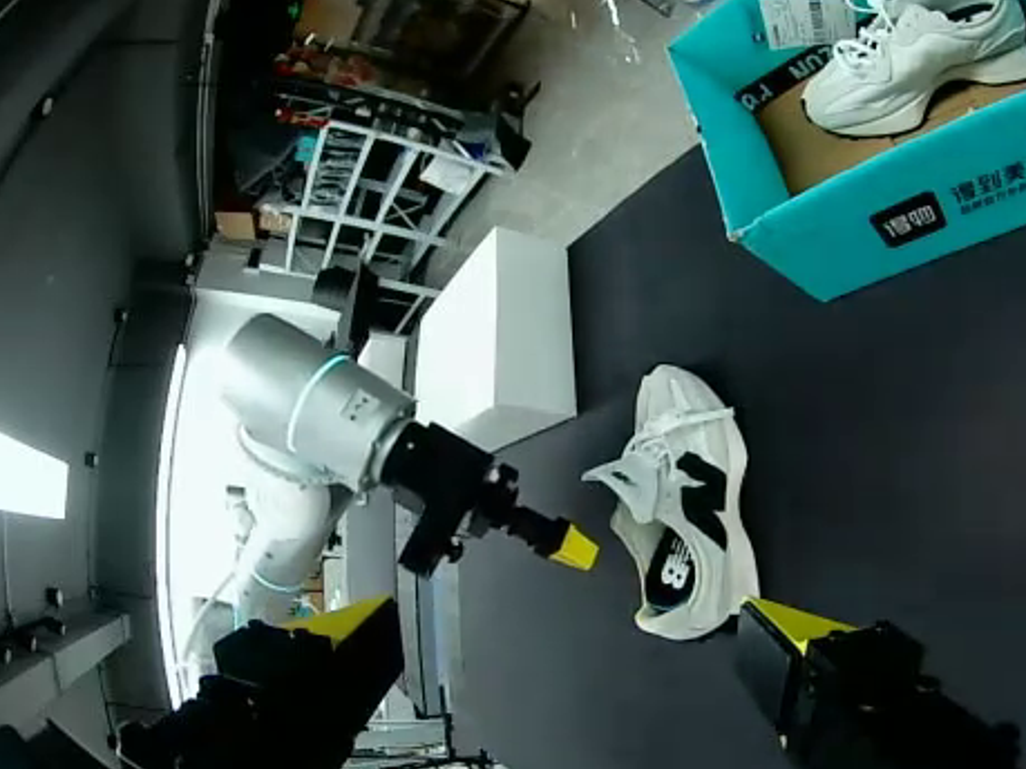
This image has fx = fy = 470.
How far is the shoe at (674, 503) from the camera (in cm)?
47.0
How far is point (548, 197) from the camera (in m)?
2.476
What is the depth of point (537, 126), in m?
2.747
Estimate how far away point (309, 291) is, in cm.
419.8
